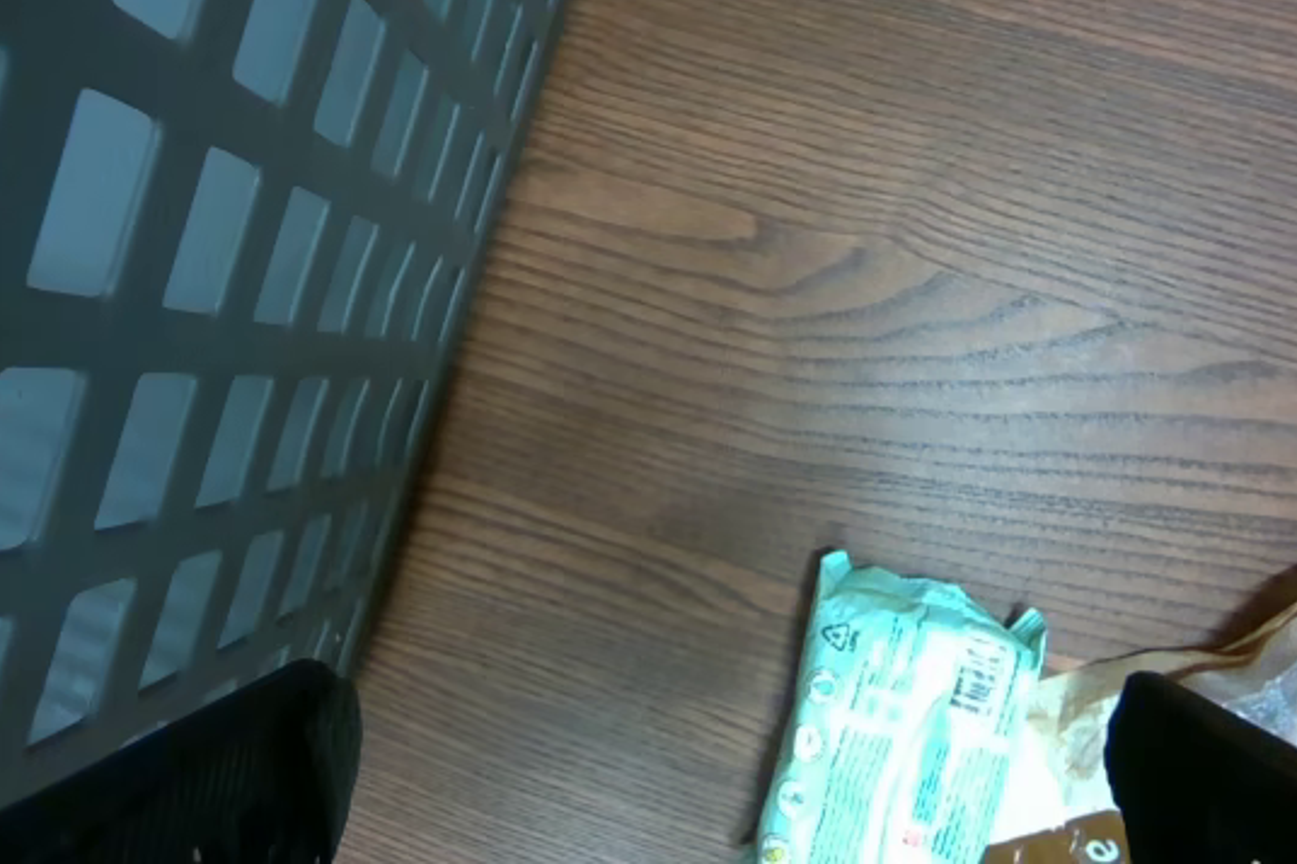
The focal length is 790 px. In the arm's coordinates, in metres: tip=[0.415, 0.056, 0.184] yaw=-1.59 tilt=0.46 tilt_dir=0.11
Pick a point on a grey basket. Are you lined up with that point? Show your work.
Grey basket: at (231, 153)
Going straight down, the gripper lands at: (751, 524)
Gap right in the picture ≈ -0.077 m
Gap up in the picture ≈ 0.077 m
Picture right, in the arm's axes = (cos(yaw), sin(yaw)) = (cos(-1.59), sin(-1.59)) = (-0.019, -1.000)
Picture up, in the arm's axes = (-sin(yaw), cos(yaw)) = (1.000, -0.019)
Move = gap right · picture right + gap up · picture up = -0.077 · (-0.019, -1.000) + 0.077 · (1.000, -0.019) = (0.078, 0.076) m
Goal = tip + move = (0.415, 0.056) + (0.078, 0.076) = (0.493, 0.132) m
Distance to move = √(0.078² + 0.076²) = 0.109 m
Lined up (within 0.02 m)? 0.109 ≥ 0.02, so no
